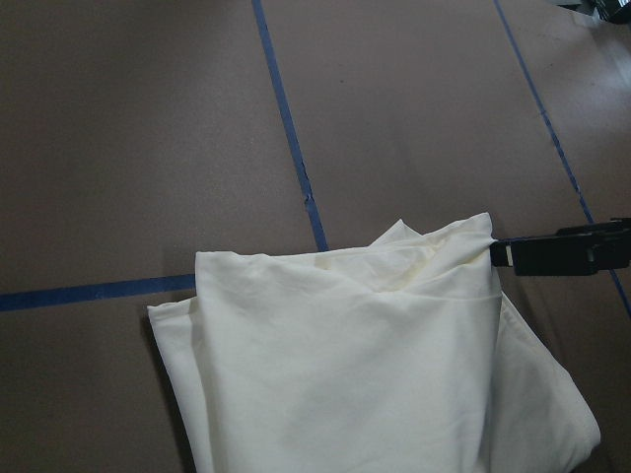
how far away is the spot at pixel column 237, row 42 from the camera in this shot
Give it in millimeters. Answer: 411 millimeters.
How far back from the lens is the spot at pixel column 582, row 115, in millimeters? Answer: 662 millimeters.
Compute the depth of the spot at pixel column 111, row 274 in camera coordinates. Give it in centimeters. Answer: 29.1 centimeters.
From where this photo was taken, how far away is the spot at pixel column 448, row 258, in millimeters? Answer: 387 millimeters.
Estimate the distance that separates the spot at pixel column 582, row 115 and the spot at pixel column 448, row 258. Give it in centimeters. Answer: 43.5 centimeters.
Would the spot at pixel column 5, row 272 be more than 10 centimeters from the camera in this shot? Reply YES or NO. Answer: YES.
